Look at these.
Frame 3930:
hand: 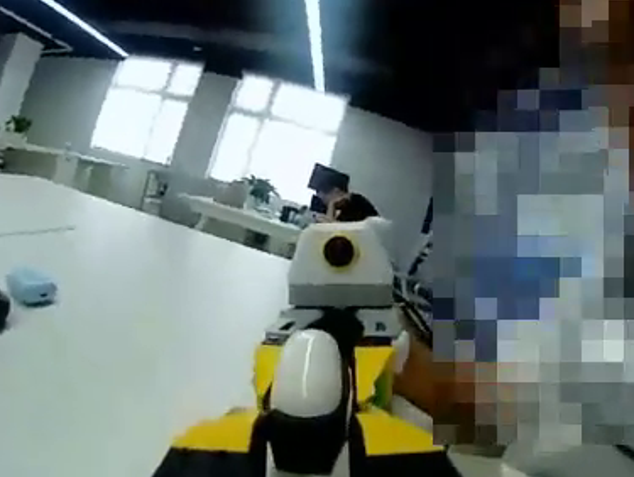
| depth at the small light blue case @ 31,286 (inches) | 10 |
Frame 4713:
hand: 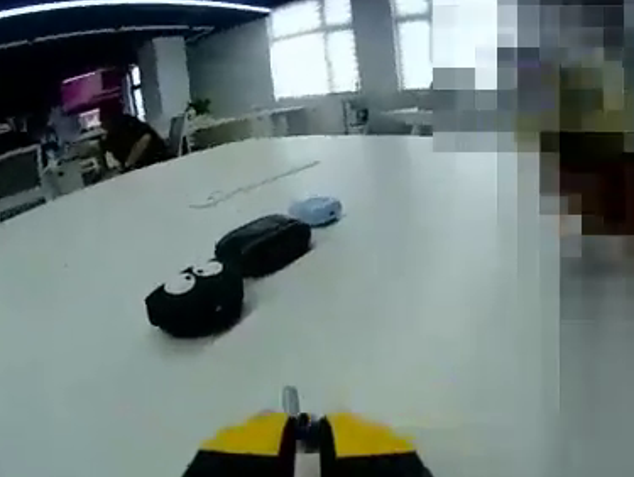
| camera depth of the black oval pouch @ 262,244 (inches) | 11 |
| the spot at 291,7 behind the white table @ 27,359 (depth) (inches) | 174 |
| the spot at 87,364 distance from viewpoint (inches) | 7 |
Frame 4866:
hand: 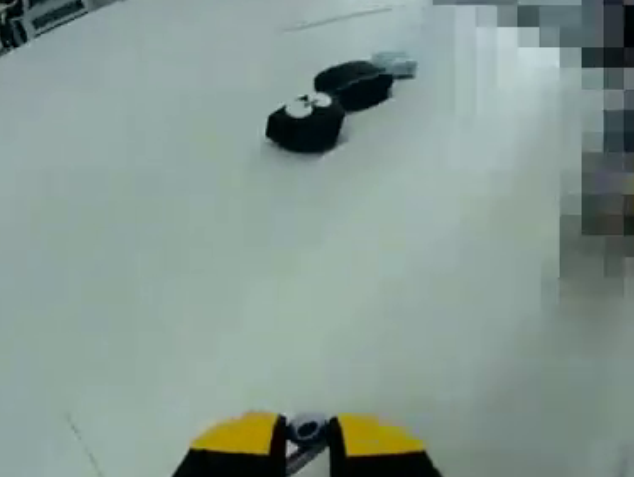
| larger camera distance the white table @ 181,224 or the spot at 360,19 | spot at 360,19 |
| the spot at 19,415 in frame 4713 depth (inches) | 5 |
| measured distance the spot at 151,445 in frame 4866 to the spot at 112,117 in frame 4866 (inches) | 13 |
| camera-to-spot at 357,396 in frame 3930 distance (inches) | 5 |
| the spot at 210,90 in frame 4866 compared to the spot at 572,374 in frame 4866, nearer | spot at 572,374 in frame 4866 |
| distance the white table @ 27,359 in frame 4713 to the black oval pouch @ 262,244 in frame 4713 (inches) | 8 |
